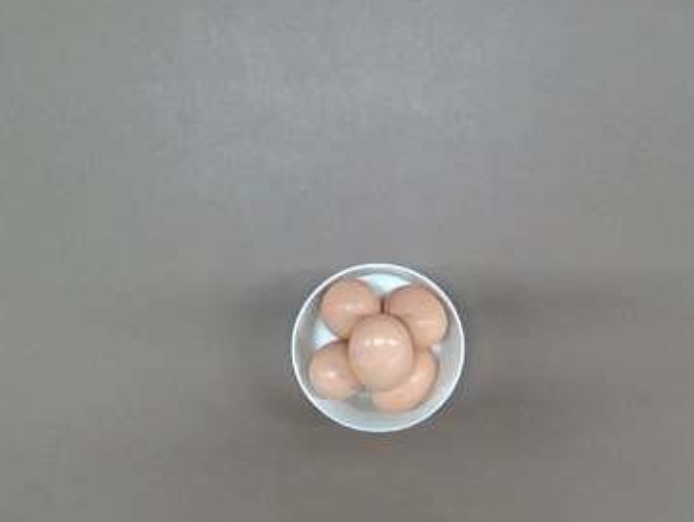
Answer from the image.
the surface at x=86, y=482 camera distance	58 centimeters.
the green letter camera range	Not in view.
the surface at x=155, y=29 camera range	54 centimeters.
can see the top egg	Yes.
